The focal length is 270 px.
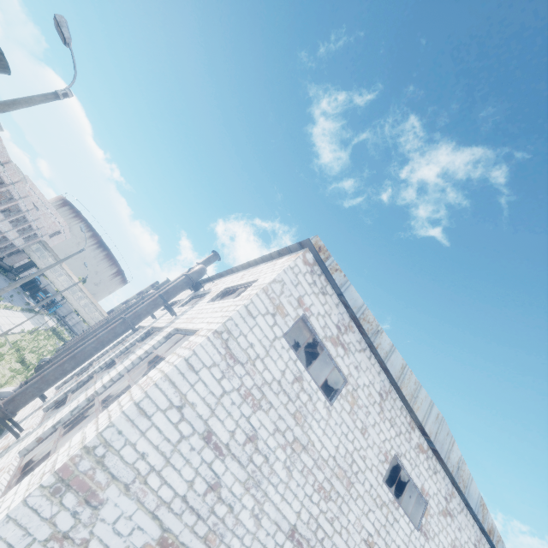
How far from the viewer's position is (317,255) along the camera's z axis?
894cm

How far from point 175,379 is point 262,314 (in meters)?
2.74

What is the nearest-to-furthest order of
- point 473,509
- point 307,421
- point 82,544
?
point 82,544 < point 307,421 < point 473,509

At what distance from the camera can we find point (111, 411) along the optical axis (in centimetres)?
597

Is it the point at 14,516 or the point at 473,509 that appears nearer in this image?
the point at 14,516

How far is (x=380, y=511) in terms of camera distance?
9086mm

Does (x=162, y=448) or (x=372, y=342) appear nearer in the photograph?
(x=162, y=448)

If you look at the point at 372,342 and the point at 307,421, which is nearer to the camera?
the point at 307,421

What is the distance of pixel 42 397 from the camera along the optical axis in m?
12.5

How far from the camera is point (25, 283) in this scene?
54344mm

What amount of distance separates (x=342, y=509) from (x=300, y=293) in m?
6.59

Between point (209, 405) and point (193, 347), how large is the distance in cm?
143

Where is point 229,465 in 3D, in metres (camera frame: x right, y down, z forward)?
(-1.06, 4.62, 6.61)

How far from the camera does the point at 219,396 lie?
6.71m

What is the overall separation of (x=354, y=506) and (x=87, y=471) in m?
7.75

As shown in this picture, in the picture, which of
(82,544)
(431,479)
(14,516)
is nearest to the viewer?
(14,516)

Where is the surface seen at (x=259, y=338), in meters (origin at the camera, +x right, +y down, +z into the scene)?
(-0.41, 1.78, 7.54)

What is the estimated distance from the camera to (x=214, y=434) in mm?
6516

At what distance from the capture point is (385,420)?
32.4 feet

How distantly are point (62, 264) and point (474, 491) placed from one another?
64.4 metres

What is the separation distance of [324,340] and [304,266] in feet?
8.10

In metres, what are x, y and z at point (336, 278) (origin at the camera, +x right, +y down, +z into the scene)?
(2.06, 0.16, 9.10)

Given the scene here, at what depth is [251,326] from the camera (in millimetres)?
7465
